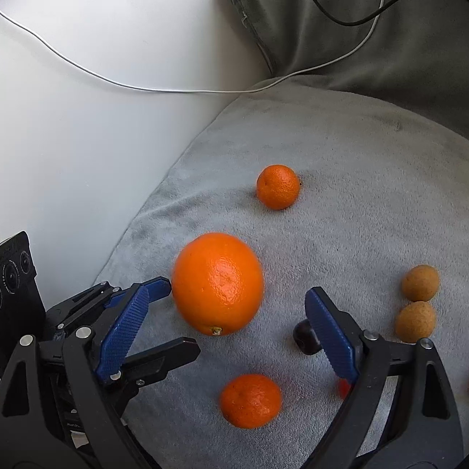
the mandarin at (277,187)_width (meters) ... 0.036
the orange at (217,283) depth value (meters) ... 0.125
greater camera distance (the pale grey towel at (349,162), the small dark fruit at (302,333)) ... pale grey towel
